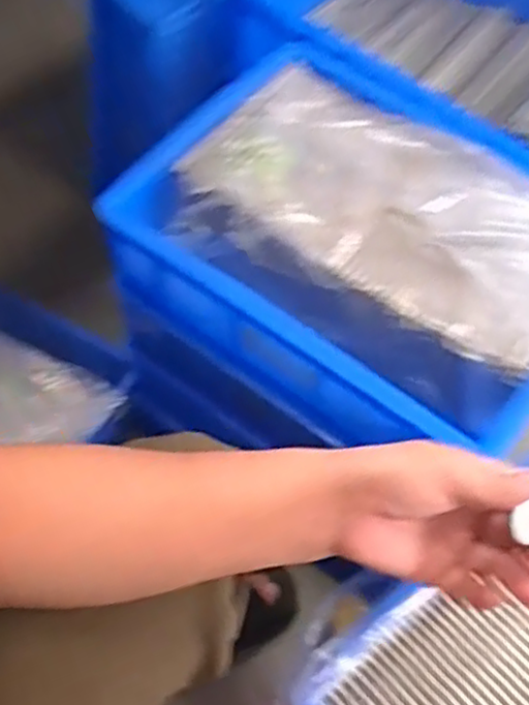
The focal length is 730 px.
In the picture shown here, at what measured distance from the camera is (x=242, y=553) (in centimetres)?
40.0

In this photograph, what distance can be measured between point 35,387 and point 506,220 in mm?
546

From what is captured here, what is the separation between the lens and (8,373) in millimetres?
860

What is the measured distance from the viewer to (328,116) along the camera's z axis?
0.733 m

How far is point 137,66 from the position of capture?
3.026ft

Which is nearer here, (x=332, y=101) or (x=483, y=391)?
(x=483, y=391)

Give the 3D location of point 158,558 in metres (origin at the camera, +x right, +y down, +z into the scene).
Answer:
(-0.058, 0.115, 0.390)

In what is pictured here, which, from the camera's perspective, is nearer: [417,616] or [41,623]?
[41,623]

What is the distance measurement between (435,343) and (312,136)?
0.754 feet

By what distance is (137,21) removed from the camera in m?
0.871

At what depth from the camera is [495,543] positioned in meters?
0.424

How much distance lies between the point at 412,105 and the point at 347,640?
21.53 inches

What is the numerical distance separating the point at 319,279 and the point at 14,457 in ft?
1.181

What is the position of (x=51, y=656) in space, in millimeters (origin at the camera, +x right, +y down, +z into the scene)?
(-129, 185, 418)

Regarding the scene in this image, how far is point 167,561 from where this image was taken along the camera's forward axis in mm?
392

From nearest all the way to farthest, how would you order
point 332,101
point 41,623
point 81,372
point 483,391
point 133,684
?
1. point 41,623
2. point 133,684
3. point 483,391
4. point 332,101
5. point 81,372

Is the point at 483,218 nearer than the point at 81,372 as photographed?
Yes

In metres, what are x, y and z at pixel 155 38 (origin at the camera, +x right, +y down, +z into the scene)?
(-0.127, -0.349, 0.885)

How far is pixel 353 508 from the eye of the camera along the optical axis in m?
0.402

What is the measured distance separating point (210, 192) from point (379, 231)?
159 mm

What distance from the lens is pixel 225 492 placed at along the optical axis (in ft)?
1.307

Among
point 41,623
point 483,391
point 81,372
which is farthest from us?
point 81,372

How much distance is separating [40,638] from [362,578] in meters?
0.389
